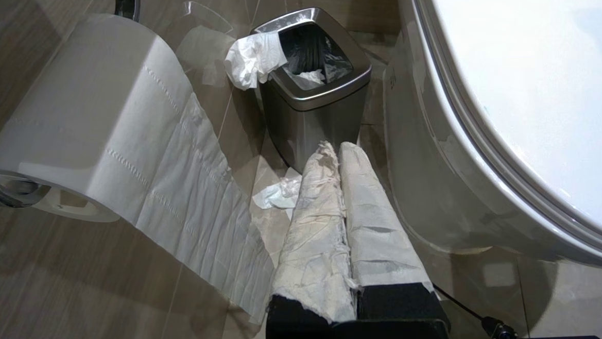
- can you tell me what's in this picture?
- a robot gripper with tape-wrapped fingers is in a bathroom, with a hanging roll of paper on the left, a small bin ahead and a white toilet on the right.
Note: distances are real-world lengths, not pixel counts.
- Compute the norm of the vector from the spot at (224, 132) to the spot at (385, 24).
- 28.2 inches
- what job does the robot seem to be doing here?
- probably tidying up a bathroom
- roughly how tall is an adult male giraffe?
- about 5 to 5.5 metres
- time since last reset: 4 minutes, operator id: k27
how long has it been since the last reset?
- 4 minutes
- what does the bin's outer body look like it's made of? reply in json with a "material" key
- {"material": "metal"}
